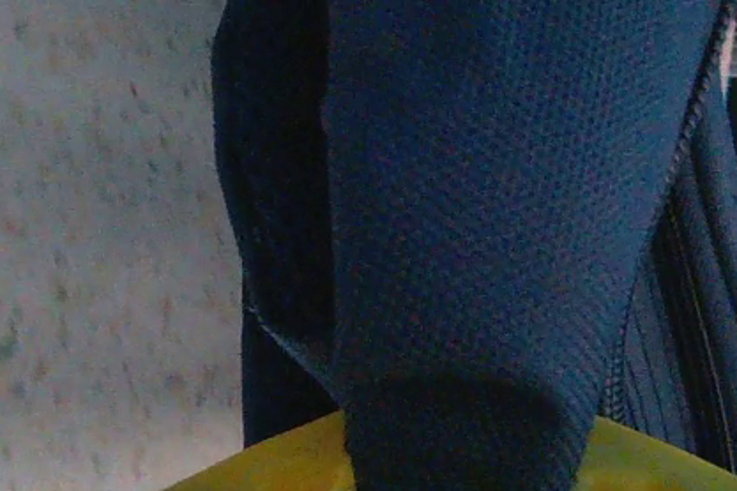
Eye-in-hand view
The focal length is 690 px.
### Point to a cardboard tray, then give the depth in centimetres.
no cardboard tray visible

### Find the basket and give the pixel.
can't see any basket

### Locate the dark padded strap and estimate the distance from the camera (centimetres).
499,113, 6.5 cm

